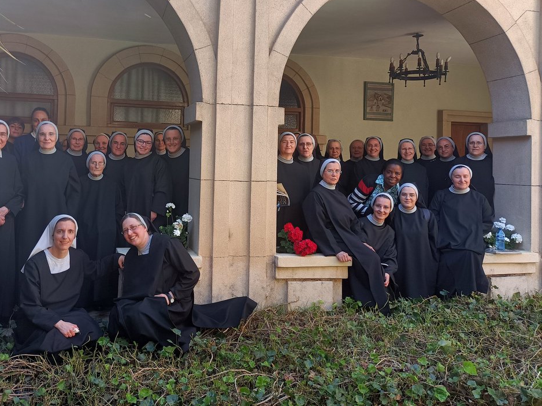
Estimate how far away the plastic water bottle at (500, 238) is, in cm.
562.5
